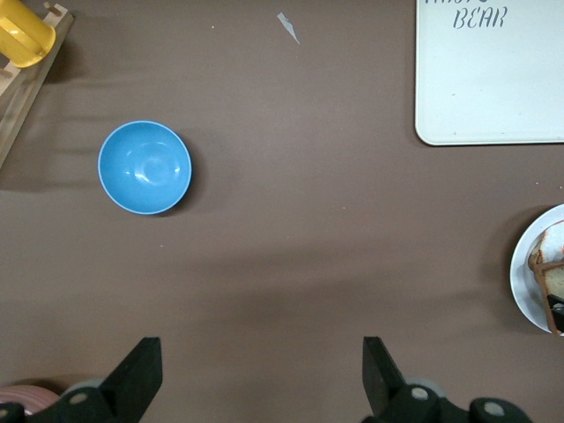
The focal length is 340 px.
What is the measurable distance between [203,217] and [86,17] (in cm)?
35.2

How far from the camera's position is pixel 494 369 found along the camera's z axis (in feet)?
1.91

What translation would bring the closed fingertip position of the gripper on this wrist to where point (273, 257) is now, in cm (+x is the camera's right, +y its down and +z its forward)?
(-0.8, 0.7, 39.4)

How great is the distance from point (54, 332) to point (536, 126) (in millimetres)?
858

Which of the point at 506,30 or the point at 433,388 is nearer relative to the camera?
the point at 506,30

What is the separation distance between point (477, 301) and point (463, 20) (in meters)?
0.45

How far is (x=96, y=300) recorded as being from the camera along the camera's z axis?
56.3 centimetres

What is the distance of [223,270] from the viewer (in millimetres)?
560

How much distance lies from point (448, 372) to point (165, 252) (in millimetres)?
521

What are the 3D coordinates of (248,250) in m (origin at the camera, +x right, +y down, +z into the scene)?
(-0.060, 0.057, 0.557)

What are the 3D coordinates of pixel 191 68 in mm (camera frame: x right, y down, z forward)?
(-144, -228, 526)

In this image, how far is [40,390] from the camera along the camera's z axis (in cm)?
54.7

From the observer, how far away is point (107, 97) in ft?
1.74

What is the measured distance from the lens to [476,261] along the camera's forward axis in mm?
563

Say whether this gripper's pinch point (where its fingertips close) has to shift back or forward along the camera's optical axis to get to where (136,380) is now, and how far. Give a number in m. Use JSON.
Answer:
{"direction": "back", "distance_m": 0.039}

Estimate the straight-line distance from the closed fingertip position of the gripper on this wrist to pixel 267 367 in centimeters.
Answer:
45.8

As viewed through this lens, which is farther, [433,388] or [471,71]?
[433,388]

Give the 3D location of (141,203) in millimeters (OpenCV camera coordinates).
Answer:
(-222, -19, 528)

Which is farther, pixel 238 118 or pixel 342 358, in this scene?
pixel 342 358

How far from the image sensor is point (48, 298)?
56.1cm

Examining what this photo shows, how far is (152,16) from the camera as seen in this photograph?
0.52 metres

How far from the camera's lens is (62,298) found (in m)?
0.56

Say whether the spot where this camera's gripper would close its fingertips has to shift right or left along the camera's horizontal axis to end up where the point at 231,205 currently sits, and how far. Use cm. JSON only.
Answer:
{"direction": "left", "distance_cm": 7.5}

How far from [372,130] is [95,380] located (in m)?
0.62

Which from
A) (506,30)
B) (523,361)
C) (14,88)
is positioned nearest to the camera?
(14,88)

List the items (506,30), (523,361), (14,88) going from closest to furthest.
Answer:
(14,88), (506,30), (523,361)

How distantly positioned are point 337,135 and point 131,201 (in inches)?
13.24
